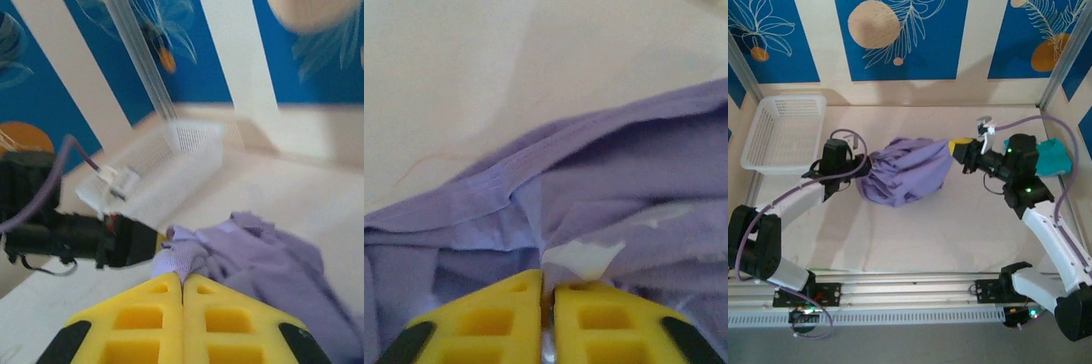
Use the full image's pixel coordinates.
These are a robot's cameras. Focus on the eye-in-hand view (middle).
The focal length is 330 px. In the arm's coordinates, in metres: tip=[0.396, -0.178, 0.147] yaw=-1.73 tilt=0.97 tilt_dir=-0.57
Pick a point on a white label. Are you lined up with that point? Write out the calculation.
White label: pixel (583, 256)
Spot straight below the gripper: (447, 297)
Gap right in the picture ~ 0.003 m
Gap up in the picture ~ 0.007 m
Picture right, in the arm's axes = (cos(yaw), sin(yaw)) = (cos(-1.73), sin(-1.73)) = (-0.159, -0.987)
Picture up, in the arm's axes = (-sin(yaw), cos(yaw)) = (0.987, -0.159)
Move = gap right * picture right + gap up * picture up = 0.003 * (-0.159, -0.987) + 0.007 * (0.987, -0.159) = (0.006, -0.004) m
Target = tip + move = (0.396, -0.178) + (0.006, -0.004) = (0.402, -0.182) m
Distance to move = sqrt(0.006**2 + (-0.004)**2) = 0.007 m
Lined up (within 0.02 m)? 0.007 < 0.02, so yes
